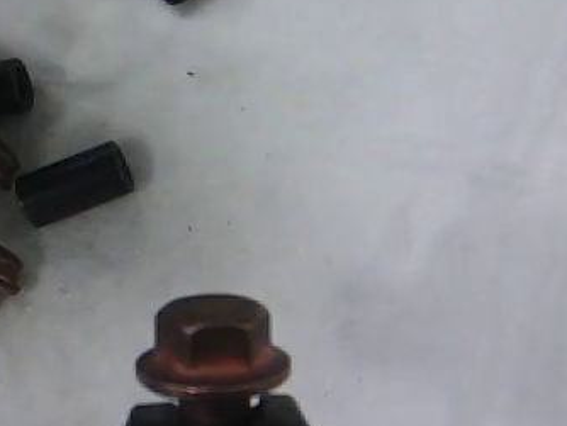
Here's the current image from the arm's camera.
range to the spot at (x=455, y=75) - 26 centimetres
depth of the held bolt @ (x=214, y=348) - 10 centimetres
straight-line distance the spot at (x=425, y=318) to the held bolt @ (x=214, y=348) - 16 centimetres
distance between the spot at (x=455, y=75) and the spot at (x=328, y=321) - 8 centimetres
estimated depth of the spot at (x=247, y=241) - 25 centimetres
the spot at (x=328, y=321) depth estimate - 25 centimetres
